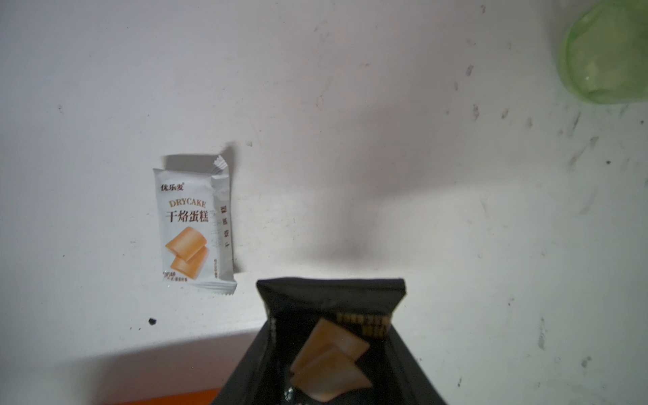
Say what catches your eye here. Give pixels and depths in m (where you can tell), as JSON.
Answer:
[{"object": "black cookie packet", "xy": [333, 343]}, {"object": "green glass", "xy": [603, 53]}, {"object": "loose white packet", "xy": [194, 225], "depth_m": 0.152}]

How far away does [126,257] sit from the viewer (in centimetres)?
17.4

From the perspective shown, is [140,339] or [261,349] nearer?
[261,349]

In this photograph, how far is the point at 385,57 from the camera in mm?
145

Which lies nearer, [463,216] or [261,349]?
[261,349]

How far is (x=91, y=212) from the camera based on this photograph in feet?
0.564

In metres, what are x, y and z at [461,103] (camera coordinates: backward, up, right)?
(-0.145, 0.058, 0.087)

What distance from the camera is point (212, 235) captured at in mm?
151

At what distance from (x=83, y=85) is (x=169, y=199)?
0.103 meters

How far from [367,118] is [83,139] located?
207 mm

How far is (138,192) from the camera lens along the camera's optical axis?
168mm

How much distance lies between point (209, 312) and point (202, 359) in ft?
0.123

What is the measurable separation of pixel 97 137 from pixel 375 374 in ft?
0.741

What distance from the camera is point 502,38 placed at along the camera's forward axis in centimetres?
14.0

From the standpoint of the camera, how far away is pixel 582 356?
154 millimetres

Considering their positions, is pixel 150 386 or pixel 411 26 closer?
pixel 411 26

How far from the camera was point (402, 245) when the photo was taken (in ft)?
0.507

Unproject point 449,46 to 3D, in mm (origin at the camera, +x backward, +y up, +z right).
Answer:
(-142, 90, 79)
